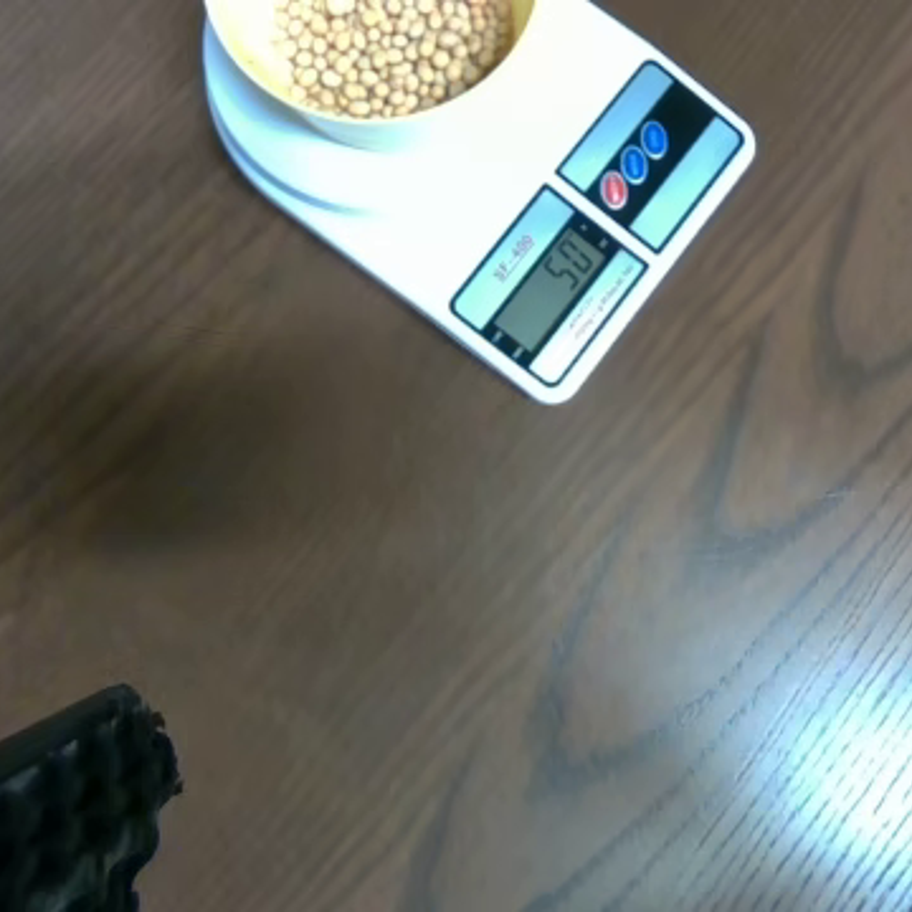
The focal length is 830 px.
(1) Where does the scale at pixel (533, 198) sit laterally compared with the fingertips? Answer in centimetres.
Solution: The left/right displacement of the scale at pixel (533, 198) relative to the tool tip is 1.2 centimeters left.
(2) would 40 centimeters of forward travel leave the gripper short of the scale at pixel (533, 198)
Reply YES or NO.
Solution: NO
